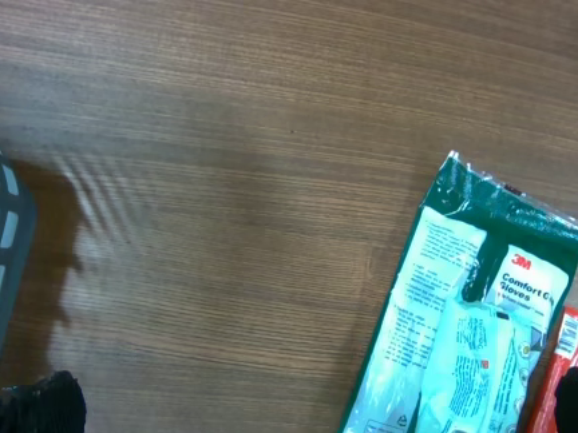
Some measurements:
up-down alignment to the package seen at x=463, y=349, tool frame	down by 4.7 in
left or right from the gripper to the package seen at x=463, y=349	right
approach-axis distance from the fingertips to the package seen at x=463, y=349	6.1 in
